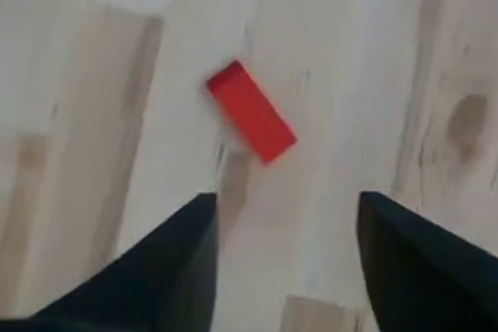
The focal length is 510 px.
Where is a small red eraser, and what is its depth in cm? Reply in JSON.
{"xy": [265, 132], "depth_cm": 24.4}
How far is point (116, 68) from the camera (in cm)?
24.6
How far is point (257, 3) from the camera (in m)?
0.245
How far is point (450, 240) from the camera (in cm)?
8.2
